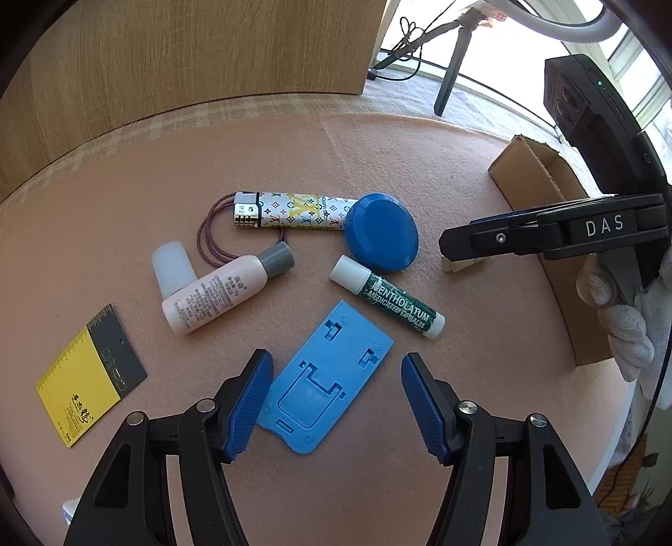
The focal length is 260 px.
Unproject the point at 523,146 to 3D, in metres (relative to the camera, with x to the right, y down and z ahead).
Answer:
(0.191, -0.144, 0.185)

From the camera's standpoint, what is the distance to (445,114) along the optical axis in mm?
288

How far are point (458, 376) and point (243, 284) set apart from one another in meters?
0.136

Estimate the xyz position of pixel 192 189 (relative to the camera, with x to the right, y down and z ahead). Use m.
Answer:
(-0.099, -0.066, 0.148)

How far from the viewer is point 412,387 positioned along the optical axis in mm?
100

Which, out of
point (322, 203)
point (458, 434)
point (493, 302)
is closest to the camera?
point (458, 434)

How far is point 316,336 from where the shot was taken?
0.126m

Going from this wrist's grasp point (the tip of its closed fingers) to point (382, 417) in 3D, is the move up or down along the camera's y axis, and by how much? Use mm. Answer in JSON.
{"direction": "down", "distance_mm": 35}

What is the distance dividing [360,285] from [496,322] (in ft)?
0.375

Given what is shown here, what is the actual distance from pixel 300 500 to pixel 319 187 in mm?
193

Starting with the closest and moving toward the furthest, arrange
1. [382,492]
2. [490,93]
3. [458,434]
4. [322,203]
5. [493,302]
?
1. [458,434]
2. [382,492]
3. [322,203]
4. [493,302]
5. [490,93]

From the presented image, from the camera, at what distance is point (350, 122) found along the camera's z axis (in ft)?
0.691

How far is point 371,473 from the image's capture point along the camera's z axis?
11.1 centimetres

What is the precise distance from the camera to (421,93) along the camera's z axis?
0.985ft

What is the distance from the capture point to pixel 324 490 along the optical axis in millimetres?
103

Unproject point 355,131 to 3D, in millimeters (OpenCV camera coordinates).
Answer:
(17, -143, 208)

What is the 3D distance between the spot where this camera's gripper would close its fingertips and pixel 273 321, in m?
0.037

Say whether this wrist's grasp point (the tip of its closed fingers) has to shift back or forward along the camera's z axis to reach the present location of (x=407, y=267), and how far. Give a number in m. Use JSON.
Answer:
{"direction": "forward", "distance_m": 0.033}

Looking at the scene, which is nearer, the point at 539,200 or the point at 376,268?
the point at 376,268

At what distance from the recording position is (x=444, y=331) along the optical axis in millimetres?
153

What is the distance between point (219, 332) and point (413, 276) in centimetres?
12.0

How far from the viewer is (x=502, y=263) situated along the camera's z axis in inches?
7.57

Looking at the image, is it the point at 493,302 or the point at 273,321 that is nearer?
the point at 273,321

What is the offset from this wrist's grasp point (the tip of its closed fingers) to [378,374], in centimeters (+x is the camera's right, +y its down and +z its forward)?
(2.2, 1.2, 0.3)

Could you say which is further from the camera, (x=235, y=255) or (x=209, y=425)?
(x=235, y=255)

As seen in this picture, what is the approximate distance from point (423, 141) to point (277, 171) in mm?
163

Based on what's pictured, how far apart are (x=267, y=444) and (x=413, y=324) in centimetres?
10.0
